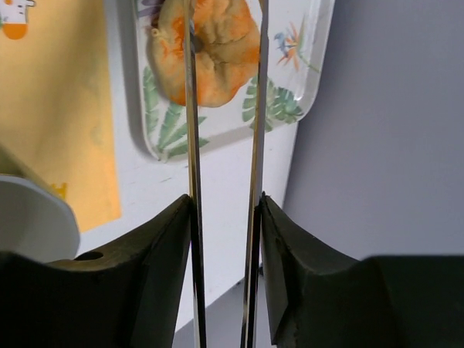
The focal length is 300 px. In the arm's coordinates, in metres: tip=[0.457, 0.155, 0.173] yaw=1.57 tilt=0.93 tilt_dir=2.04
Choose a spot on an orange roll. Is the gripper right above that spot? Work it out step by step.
Orange roll: pixel (215, 47)
Where the gripper would land: (78, 124)
Gap right in the image ≈ 0.114 m
Gap up in the image ≈ 0.049 m
Image right, in the arm's axes = (cos(yaw), sin(yaw)) = (cos(1.57), sin(1.57)) = (0.001, 1.000)
Image up, in the arm's axes = (-sin(yaw), cos(yaw)) = (-1.000, 0.001)
Move = gap right × image right + gap up × image up = 0.114 × (0.001, 1.000) + 0.049 × (-1.000, 0.001) = (-0.049, 0.114) m
Target = tip + move = (0.457, 0.155) + (-0.049, 0.114) = (0.408, 0.269) m
Length of the move = √((-0.049)² + 0.114²) = 0.124 m
Lined up (within 0.02 m)? 0.124 ≥ 0.02, so no
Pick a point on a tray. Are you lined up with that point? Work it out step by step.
Tray: pixel (299, 93)
Where the gripper would land: (78, 124)
Gap right in the image ≈ 0.325 m
Gap up in the image ≈ -0.042 m (measured parallel to the ground, though from here the point appears above the landing spot)
Image right, in the arm's axes = (cos(yaw), sin(yaw)) = (cos(1.57), sin(1.57)) = (0.001, 1.000)
Image up, in the arm's axes = (-sin(yaw), cos(yaw)) = (-1.000, 0.001)
Move = gap right × image right + gap up × image up = 0.325 × (0.001, 1.000) + (-0.042) × (-1.000, 0.001) = (0.042, 0.325) m
Target = tip + move = (0.457, 0.155) + (0.042, 0.325) = (0.499, 0.480) m
Length of the move = √(0.042² + 0.325²) = 0.328 m
Lined up (within 0.02 m)? 0.328 ≥ 0.02, so no
